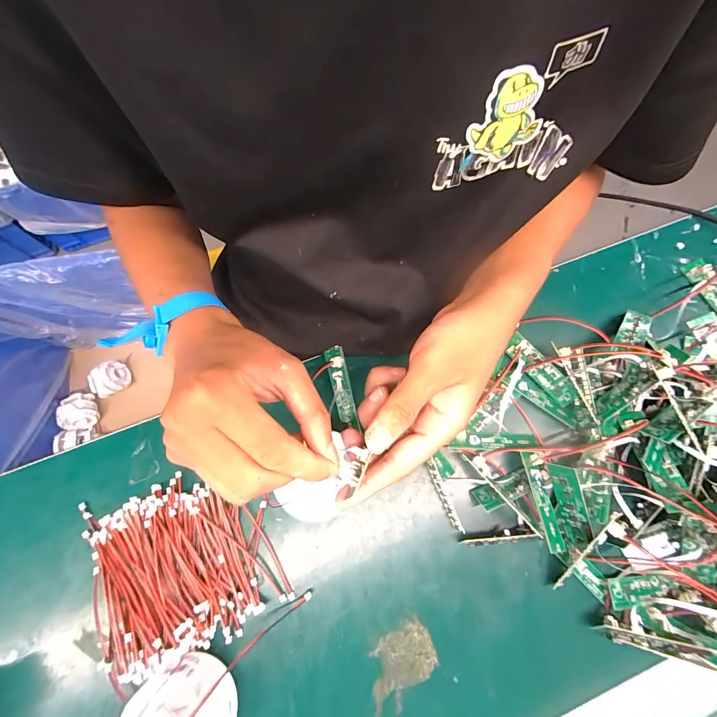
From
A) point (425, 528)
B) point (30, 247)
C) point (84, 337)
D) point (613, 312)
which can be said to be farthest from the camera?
point (30, 247)

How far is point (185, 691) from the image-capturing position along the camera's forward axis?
0.232 meters

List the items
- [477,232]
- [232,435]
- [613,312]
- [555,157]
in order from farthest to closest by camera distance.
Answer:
[613,312] → [477,232] → [555,157] → [232,435]

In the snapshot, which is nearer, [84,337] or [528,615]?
[528,615]

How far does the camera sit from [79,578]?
286 millimetres

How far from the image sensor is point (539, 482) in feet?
0.937

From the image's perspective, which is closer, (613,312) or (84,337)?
(613,312)

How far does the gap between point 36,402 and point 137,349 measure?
209 millimetres

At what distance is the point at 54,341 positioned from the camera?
73.3 cm

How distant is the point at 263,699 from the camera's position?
261 millimetres

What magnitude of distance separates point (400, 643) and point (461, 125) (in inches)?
14.59

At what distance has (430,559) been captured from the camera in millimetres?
290

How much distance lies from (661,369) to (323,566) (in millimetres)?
322

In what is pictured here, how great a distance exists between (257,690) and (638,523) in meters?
0.333

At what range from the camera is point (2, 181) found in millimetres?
963

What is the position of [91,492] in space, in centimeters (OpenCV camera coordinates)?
(-24.0, 12.1, 30.3)

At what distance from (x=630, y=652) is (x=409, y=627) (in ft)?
0.556

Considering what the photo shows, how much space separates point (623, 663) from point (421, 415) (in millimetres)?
266

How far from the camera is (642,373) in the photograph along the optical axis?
29.3 centimetres

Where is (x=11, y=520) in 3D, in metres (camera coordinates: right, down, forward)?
(-0.308, 0.144, 0.299)

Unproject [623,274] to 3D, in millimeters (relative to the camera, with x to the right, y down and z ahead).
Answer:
(291, -92, 370)

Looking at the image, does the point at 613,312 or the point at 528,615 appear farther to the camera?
the point at 613,312

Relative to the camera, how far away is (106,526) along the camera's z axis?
272mm
